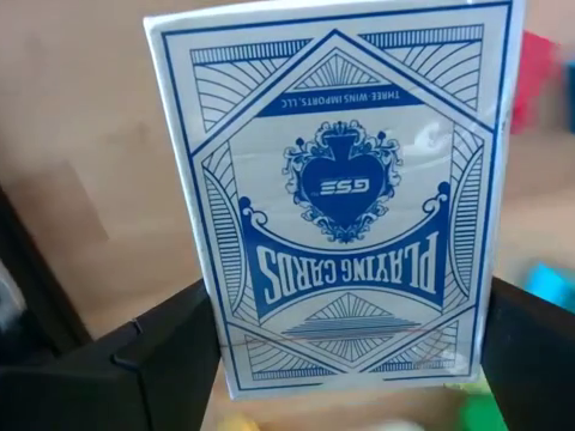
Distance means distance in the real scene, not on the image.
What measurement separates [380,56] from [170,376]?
68mm

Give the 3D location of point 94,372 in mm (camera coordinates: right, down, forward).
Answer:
(-28, 23, 57)

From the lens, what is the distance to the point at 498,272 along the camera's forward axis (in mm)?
189

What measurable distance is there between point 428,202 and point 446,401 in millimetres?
190

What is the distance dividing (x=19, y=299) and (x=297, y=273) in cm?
15.2

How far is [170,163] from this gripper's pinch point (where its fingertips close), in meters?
0.103

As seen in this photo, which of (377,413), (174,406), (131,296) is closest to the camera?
(174,406)

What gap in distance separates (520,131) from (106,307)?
21.3cm

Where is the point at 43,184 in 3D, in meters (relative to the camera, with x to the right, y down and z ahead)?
(-0.107, -0.013, 0.177)

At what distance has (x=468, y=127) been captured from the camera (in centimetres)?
7.1

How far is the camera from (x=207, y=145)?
76 mm

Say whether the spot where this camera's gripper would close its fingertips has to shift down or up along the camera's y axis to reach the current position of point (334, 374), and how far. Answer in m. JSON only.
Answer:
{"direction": "down", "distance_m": 0.020}

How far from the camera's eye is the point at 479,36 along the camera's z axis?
64mm

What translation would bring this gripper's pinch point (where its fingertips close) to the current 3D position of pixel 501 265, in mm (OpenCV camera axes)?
(90, 5, 79)

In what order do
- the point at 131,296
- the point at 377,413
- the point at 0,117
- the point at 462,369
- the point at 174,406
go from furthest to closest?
the point at 377,413, the point at 131,296, the point at 0,117, the point at 462,369, the point at 174,406

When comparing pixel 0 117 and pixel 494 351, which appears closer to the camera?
pixel 494 351

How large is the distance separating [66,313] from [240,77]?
0.574 ft

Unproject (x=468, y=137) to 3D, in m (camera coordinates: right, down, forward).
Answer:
(0.034, -0.015, 0.071)

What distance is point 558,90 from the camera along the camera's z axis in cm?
15.7

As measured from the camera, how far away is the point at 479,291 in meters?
0.085

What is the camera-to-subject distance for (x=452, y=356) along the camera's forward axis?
0.092 meters

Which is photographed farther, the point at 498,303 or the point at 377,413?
the point at 377,413

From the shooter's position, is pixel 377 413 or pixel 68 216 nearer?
pixel 68 216

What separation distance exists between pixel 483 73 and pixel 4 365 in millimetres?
205

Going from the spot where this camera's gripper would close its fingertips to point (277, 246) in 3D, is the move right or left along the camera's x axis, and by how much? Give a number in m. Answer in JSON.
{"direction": "left", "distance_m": 0.019}

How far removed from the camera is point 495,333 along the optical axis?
84mm

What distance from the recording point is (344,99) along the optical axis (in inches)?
2.78
